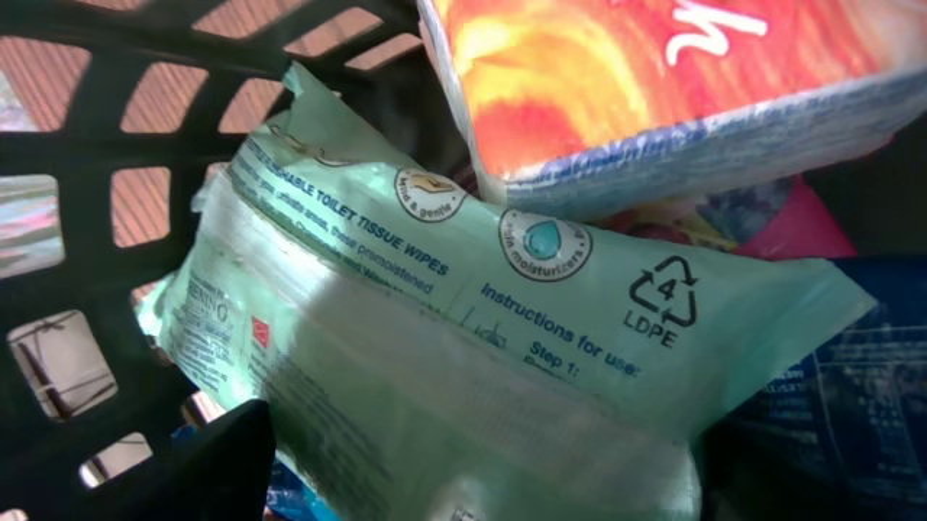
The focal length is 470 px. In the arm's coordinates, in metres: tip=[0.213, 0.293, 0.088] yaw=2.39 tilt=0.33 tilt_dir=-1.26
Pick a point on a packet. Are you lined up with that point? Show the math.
Packet: at (635, 102)
Where the gripper would land: (463, 428)
Gap right in the image ~ 0.026 m
Gap up in the image ~ 0.063 m
Image right, in the arm's axes = (cos(yaw), sin(yaw)) = (cos(2.39), sin(2.39)) = (-0.731, 0.683)
Image up, in the arm's axes = (-sin(yaw), cos(yaw)) = (-0.683, -0.731)
Move = gap right * image right + gap up * image up = 0.026 * (-0.731, 0.683) + 0.063 * (-0.683, -0.731) = (-0.062, -0.028) m
Target = tip + move = (0.213, 0.293) + (-0.062, -0.028) = (0.151, 0.265) m
Length of the move = sqrt((-0.062)**2 + (-0.028)**2) = 0.068 m
Lined up (within 0.02 m)? 0.068 >= 0.02, so no
